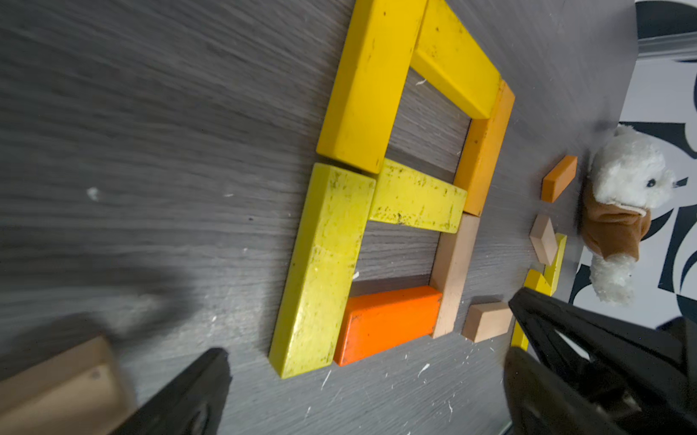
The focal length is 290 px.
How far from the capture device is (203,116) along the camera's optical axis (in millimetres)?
96

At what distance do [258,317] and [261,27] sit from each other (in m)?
0.109

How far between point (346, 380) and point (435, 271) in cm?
9.1

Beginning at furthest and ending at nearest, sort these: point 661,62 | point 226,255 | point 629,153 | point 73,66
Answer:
1. point 661,62
2. point 629,153
3. point 226,255
4. point 73,66

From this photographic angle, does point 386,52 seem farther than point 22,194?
Yes

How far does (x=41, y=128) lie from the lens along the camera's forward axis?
0.074 metres

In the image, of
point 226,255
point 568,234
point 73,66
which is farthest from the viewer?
point 568,234

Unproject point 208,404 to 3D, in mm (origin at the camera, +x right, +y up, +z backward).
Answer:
(-42, -53, -90)

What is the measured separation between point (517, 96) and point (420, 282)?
0.181 meters

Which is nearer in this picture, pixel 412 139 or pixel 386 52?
pixel 386 52

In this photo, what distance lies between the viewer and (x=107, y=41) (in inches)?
3.06

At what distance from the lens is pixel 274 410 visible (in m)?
0.147

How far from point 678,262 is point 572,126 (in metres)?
0.468

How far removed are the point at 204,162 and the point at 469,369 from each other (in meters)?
0.332

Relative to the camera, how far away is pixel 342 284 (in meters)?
0.138

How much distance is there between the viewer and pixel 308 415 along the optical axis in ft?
0.541

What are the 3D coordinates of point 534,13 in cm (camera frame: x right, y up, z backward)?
(16.1, 16.6, -23.4)

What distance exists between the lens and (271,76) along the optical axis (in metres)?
0.107

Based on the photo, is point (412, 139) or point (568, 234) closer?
point (412, 139)

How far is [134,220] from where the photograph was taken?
0.092 meters

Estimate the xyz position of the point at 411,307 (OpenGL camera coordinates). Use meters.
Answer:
(0.040, -0.053, -0.182)

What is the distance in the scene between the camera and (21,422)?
0.075 meters

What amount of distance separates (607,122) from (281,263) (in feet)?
2.266
